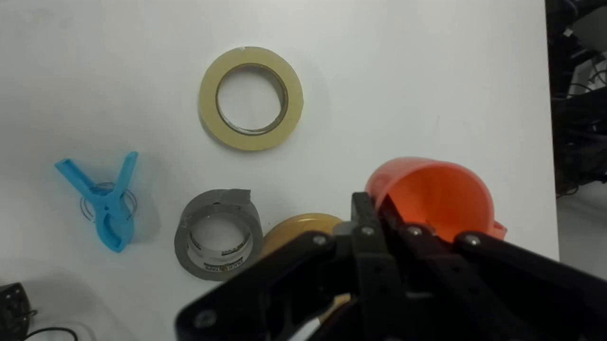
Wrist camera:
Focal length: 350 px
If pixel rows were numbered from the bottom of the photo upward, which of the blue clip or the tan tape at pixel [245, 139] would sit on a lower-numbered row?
the blue clip
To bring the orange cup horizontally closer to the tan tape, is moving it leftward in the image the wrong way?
no
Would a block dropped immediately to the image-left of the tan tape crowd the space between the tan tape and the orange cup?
no
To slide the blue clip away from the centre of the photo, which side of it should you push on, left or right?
right
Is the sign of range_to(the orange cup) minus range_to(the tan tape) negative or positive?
negative
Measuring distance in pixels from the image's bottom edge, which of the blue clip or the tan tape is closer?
the blue clip
